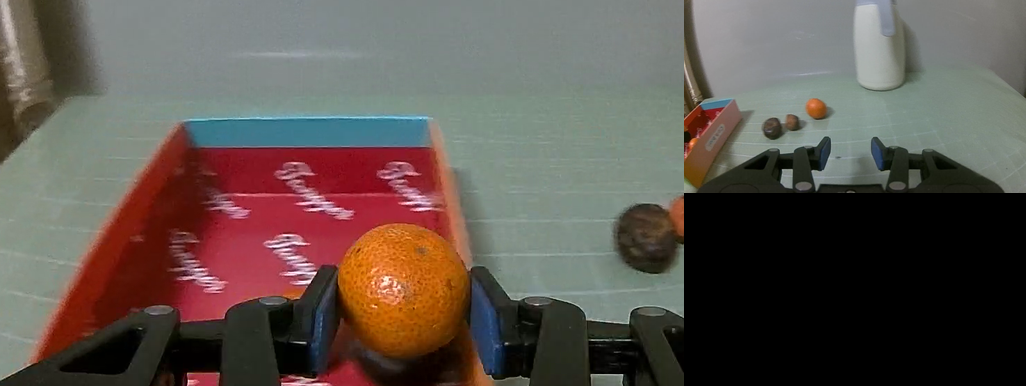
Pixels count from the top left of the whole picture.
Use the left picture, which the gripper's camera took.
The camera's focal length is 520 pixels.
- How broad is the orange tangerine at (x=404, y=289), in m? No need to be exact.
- Best guess: 0.03m.
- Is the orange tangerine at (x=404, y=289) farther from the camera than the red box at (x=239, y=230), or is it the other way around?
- Farther: the red box
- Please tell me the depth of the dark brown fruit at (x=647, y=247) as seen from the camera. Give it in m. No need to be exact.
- The depth is 0.27m.
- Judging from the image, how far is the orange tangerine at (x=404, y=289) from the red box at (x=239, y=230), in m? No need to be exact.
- Looks like 0.21m.
